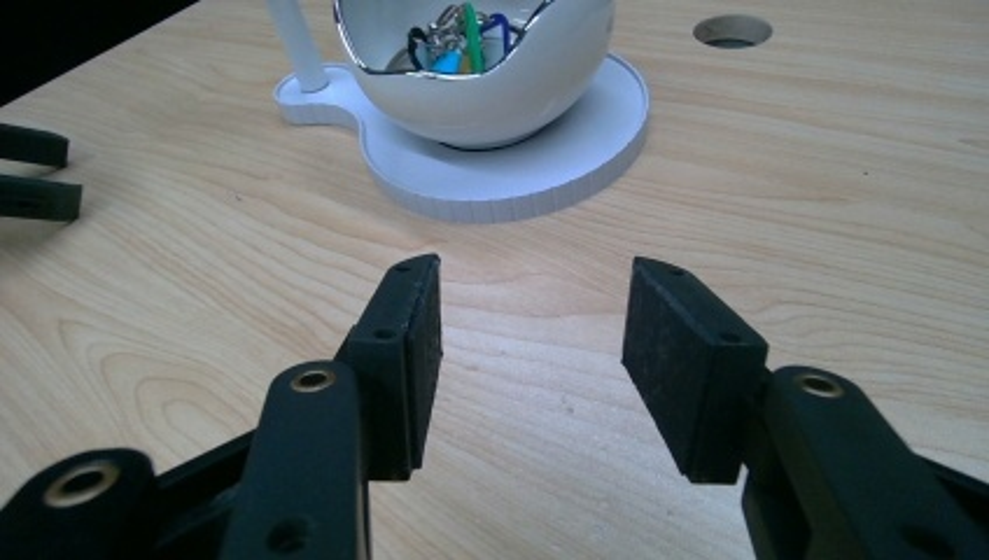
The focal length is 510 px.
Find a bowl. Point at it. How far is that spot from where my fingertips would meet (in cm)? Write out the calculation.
Where the fingertips would meet: at (533, 309), depth: about 11.2 cm
Bowl: at (479, 110), depth: about 22.5 cm
Forward = object depth - fingertip depth = 22.5 - 11.2 = 11.3 cm
Right of the fingertips: about -1.5 cm
Down from the fingertips: about -8.1 cm
Straight-line distance = sqrt(forward^2 + right^2 + down^2) = sqrt(11.3^2 + (-1.5)^2 + (-8.1)^2) = 14.0 cm
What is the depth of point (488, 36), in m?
0.286
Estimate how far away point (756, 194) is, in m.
0.240
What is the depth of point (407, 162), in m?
0.276
